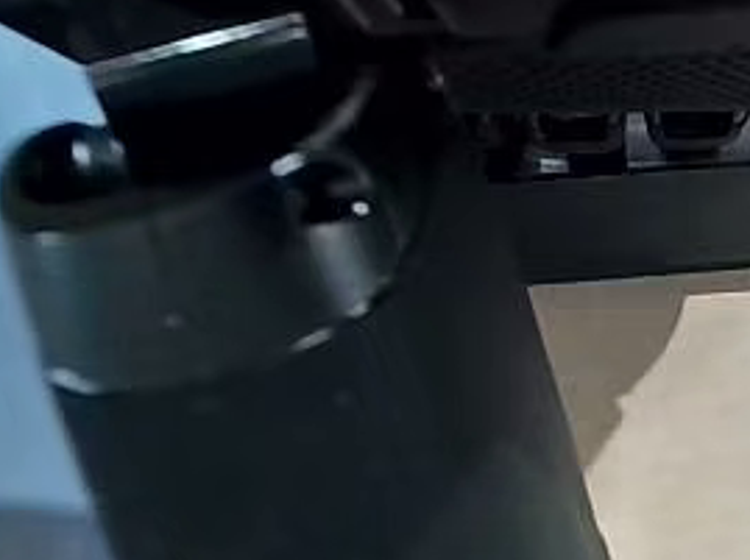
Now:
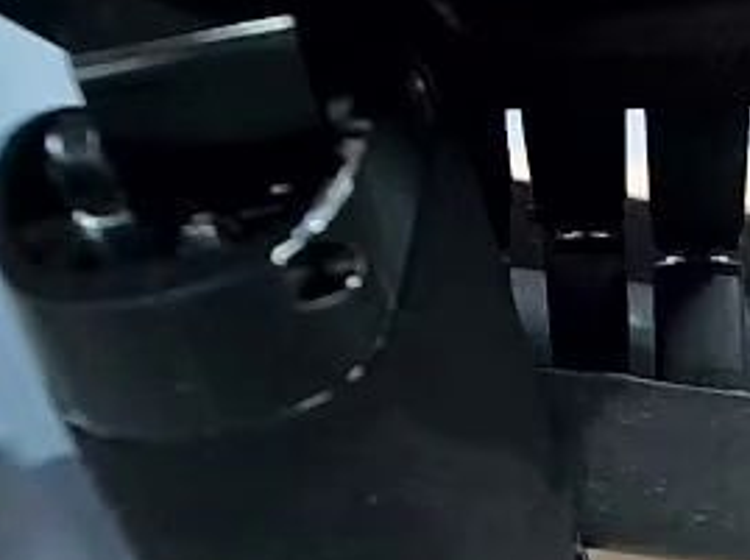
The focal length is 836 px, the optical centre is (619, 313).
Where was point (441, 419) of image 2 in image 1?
on the gripper
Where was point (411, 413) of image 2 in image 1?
on the gripper
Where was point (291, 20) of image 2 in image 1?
on the gripper
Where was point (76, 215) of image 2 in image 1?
on the gripper
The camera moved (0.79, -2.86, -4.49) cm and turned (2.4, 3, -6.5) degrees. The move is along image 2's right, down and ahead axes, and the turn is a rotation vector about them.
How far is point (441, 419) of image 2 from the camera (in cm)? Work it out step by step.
Same point in image 1: it moves with the camera, so can't triangulate
Depth by eye ~ 6.3 cm
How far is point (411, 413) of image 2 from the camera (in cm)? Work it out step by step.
Same point in image 1: it moves with the camera, so can't triangulate
Depth by eye ~ 6.1 cm
